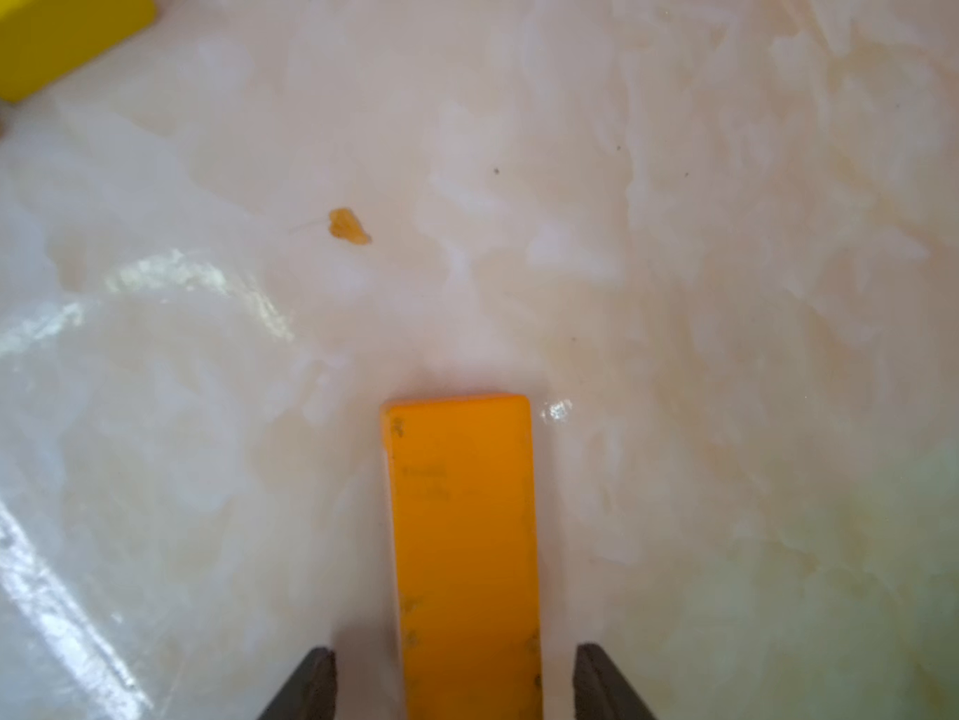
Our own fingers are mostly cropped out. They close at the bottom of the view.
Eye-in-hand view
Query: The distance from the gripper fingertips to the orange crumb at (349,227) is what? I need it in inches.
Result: Approx. 3.5 inches.
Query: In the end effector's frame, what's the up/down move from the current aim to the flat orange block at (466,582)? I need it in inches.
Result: Up 0.8 inches.
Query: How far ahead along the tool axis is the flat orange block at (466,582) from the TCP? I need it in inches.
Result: Approx. 0.2 inches.
